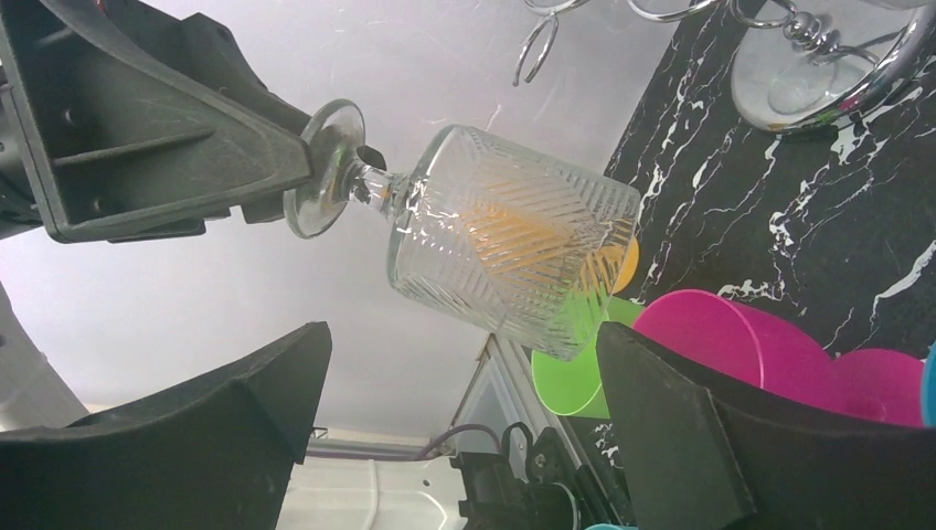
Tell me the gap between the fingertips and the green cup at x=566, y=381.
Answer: 0.201 metres.
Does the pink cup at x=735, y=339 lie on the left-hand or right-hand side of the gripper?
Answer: Right.
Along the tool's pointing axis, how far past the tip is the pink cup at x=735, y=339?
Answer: 0.053 metres.
